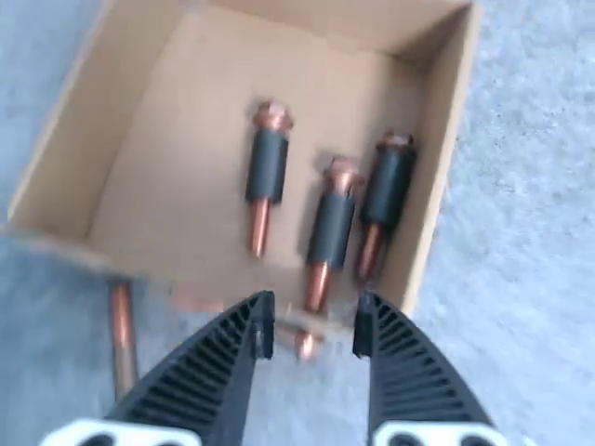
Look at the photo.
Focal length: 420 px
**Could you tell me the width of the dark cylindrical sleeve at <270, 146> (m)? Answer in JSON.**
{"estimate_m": 0.017}

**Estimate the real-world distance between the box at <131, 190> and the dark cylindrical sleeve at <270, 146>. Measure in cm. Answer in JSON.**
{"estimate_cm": 7.3}

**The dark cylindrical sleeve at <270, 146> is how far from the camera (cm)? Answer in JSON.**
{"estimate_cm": 20.2}

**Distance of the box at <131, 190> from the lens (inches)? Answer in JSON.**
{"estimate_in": 8.3}

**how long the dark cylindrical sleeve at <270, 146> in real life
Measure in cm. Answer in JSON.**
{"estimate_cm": 3.2}

